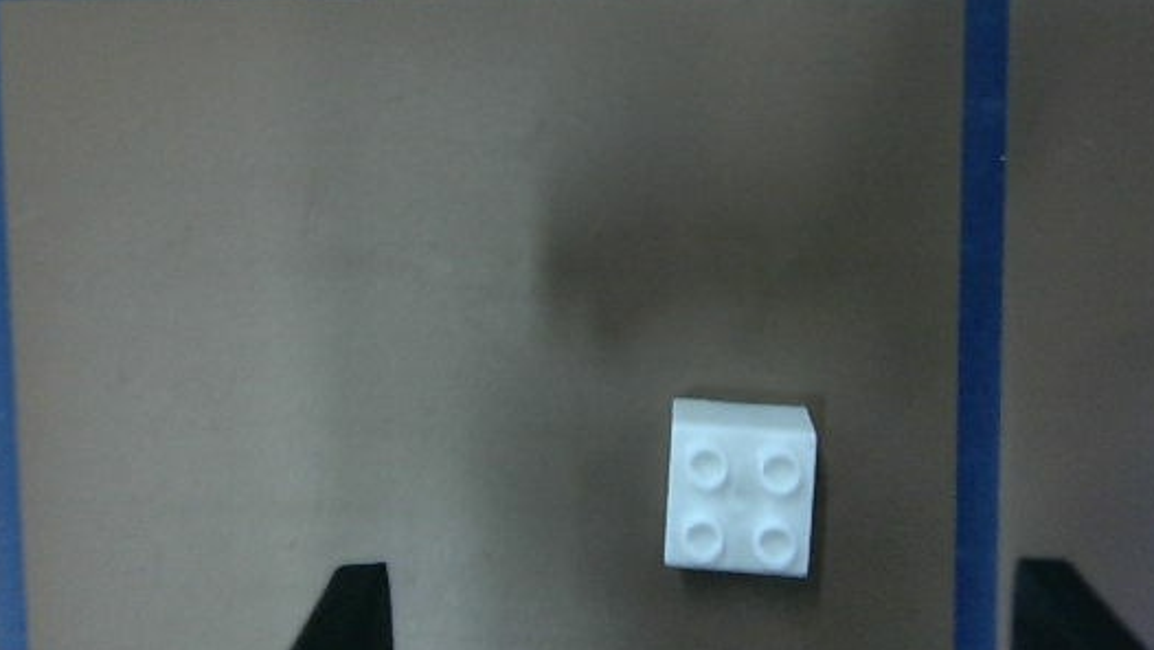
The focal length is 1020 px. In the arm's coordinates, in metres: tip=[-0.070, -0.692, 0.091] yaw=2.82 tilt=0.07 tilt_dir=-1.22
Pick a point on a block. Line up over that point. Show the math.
Block: pixel (742, 466)
Spot straight below the gripper: (700, 453)
Error right in the picture ~ 0.009 m
Error up in the picture ~ -0.003 m
Picture right, in the arm's axes = (cos(yaw), sin(yaw)) = (cos(2.82), sin(2.82)) = (-0.949, 0.316)
Picture up, in the arm's axes = (-sin(yaw), cos(yaw)) = (-0.316, -0.949)
Move = error right * picture right + error up * picture up = 0.009 * (-0.949, 0.316) + (-0.003) * (-0.316, -0.949) = (-0.008, 0.006) m
Goal = tip + move = (-0.070, -0.692) + (-0.008, 0.006) = (-0.078, -0.686) m
Length of the move = sqrt((-0.008)**2 + 0.006**2) = 0.010 m
Already lined up (within 0.02 m)? 0.010 < 0.02, so yes
